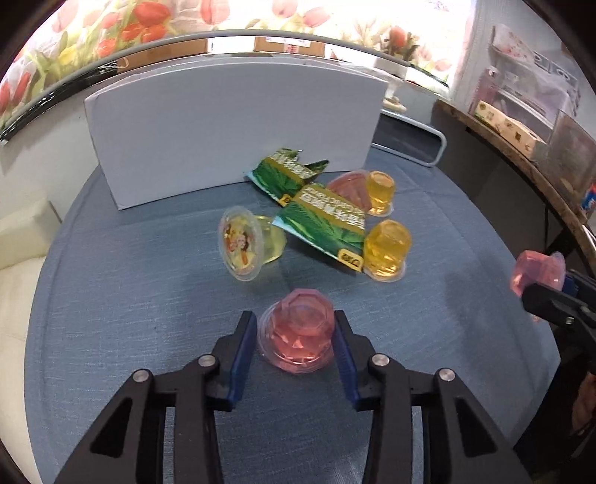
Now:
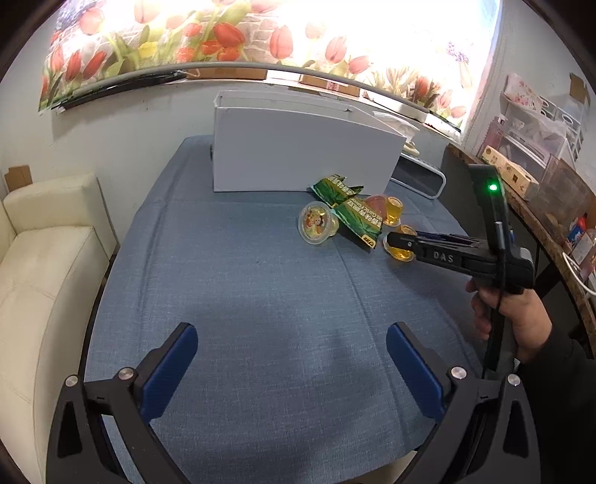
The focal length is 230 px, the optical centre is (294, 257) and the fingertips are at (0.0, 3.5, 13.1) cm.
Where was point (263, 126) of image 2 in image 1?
[154, 102]
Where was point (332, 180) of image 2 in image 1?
[277, 158]
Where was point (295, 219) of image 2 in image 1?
[217, 237]
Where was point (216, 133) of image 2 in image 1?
[94, 132]
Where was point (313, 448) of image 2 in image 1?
out of view
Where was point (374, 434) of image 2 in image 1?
out of view
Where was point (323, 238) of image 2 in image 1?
[256, 271]
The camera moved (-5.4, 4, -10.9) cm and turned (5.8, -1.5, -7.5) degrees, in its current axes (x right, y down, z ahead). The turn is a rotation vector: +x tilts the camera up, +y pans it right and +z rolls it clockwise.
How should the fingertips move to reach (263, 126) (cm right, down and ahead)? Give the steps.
Same point in image 1: (154, 102)
Lens distortion: too large to triangulate
Estimated depth ≈ 24.6 cm
Right of the camera ≈ -3.8 cm
Down from the camera ≈ -16.0 cm
From the fingertips = (right, down, depth) - fingertips = (-3.8, -16.0, 24.6) - (0.0, 3.5, 13.1) = (-3.8, -19.5, 11.5) cm
Between the fingers? no
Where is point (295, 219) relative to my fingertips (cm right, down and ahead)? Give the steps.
Same point in image 1: (217, 237)
Lens distortion: small
Corrected for the turn = (217, 237) rotated by (-5.8, 1.5, 7.5) degrees = (226, 251)
Shift in x = 226 - 295 = -69 px
Pixels from centre = 226 - 294 = -68 px
Depth = (focal length · move right - pixels from centre · move ahead) / shift = (230 · (-5.4) - (-68) · (-10.9)) / (-69) = (-1242 - 741.2) / (-69) = -1983.2 / (-69) = 28.7 cm
Right of the camera = (x - centre x) · depth / focal length = (295 - 294) · 28.7 / 230 = 0.1 cm
Down from the camera = (y - centre y) · depth / focal length = (219 - 257) · 28.7 / 230 = -4.7 cm
From the fingertips = (right, down, depth) - fingertips = (0.1, -4.7, 28.7) - (0.0, 3.5, 13.1) = (0.1, -8.2, 15.6) cm
Between the fingers? no
